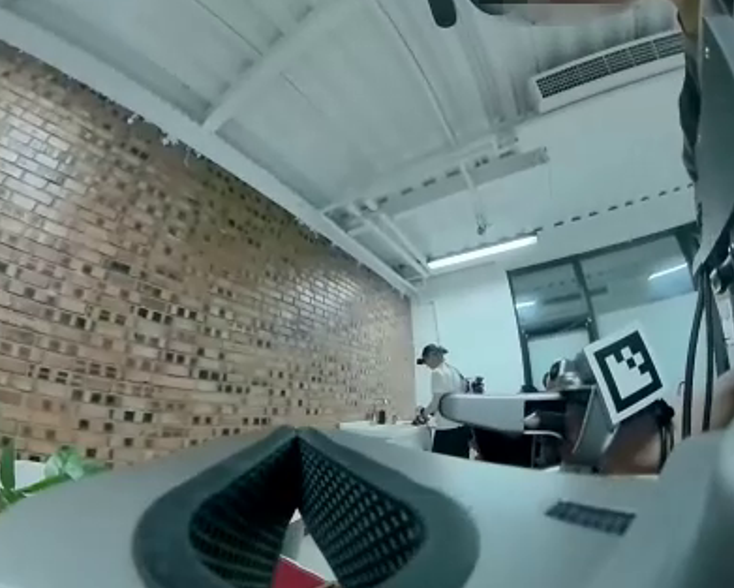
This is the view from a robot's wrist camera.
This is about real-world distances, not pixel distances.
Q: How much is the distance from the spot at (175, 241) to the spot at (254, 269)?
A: 0.64 m
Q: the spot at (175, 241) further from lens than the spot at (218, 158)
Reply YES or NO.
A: NO
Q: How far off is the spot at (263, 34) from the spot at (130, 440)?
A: 2.56 m
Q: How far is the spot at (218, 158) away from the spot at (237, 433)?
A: 1.99 m
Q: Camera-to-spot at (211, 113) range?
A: 1.71 m
